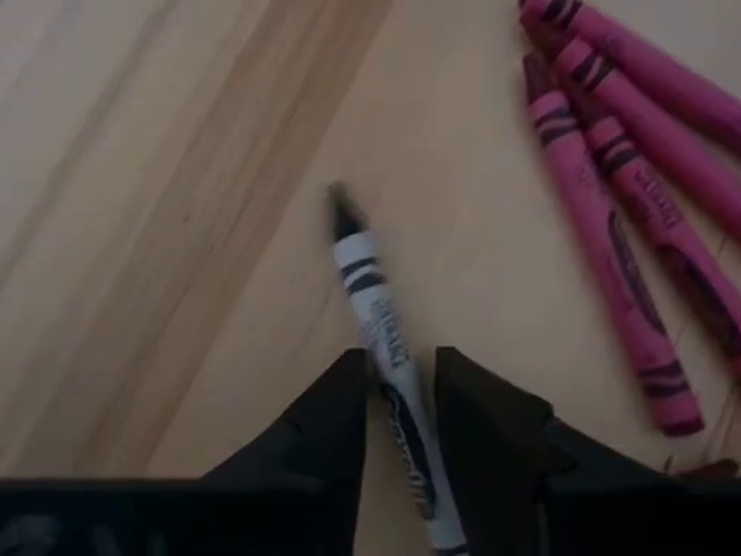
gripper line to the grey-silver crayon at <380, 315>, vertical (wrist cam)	Up 14 mm.
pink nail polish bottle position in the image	Can't see any pink nail polish bottle.
